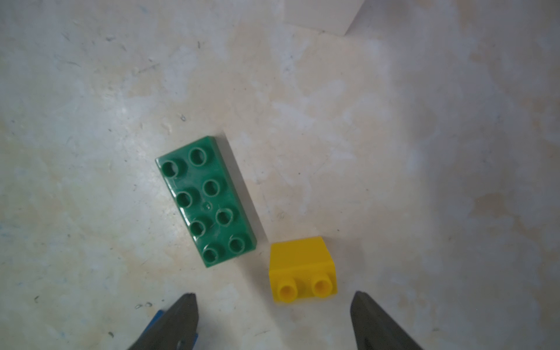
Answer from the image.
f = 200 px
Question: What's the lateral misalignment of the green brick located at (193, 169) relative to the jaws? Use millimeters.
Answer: 44 mm to the left

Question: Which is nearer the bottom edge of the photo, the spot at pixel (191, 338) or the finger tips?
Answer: The spot at pixel (191, 338)

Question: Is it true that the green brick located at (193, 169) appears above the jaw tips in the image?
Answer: Yes

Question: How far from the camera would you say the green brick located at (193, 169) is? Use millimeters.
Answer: 103 mm

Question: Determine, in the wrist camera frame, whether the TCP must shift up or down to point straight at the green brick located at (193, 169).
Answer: Up

